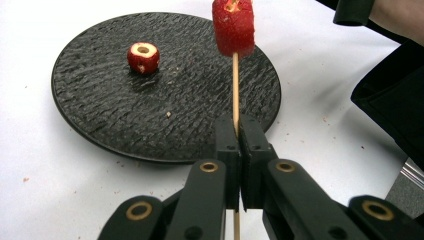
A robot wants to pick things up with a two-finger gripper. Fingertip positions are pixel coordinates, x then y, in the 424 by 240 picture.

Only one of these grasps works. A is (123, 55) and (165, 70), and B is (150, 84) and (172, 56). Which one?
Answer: A

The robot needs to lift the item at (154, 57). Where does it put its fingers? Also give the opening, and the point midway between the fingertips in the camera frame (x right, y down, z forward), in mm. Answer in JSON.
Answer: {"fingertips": [[115, 62], [169, 63]], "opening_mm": 52, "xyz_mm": [-68, -57, 216]}

